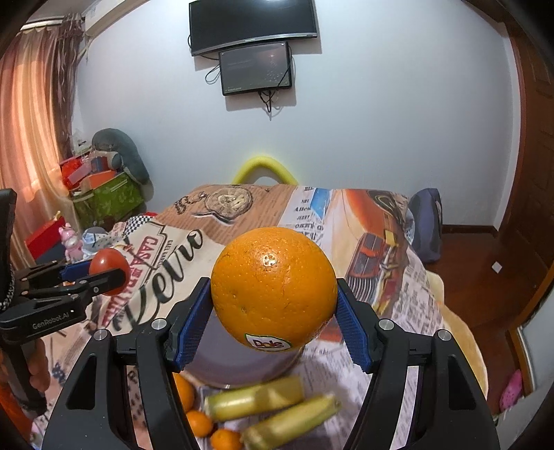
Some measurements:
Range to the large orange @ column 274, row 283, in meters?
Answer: Approximately 0.09 m.
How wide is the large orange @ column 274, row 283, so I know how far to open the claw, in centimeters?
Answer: That'd be about 6 cm.
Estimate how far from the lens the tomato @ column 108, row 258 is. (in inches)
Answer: Roughly 6 in from the viewpoint.
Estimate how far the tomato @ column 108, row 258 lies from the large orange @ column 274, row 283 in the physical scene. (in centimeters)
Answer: That's roughly 18 cm.
